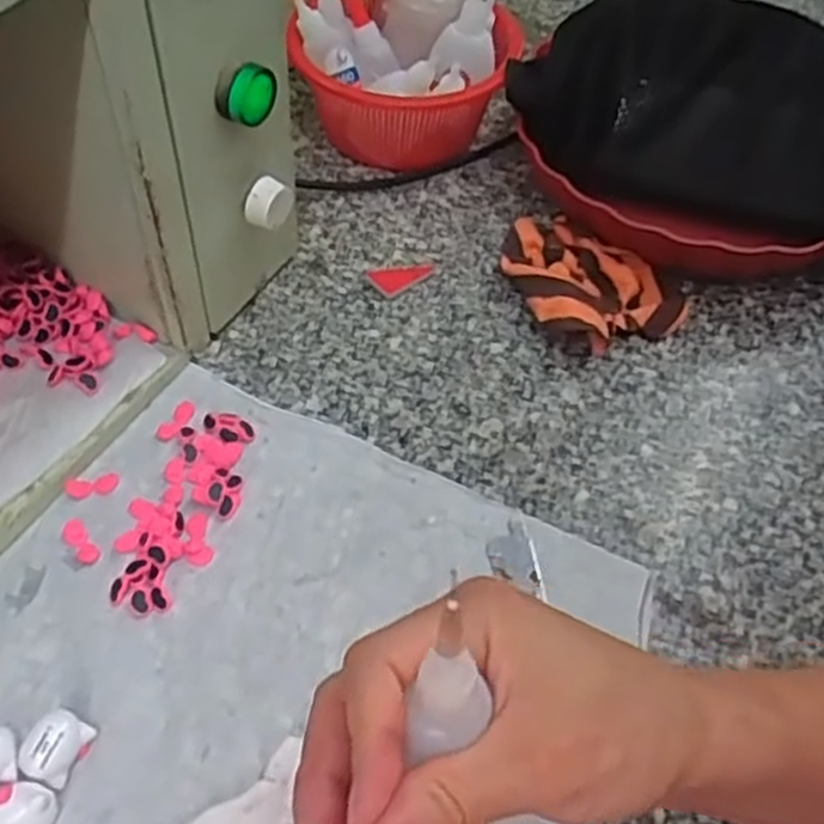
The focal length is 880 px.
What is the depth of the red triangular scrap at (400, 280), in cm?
53.5
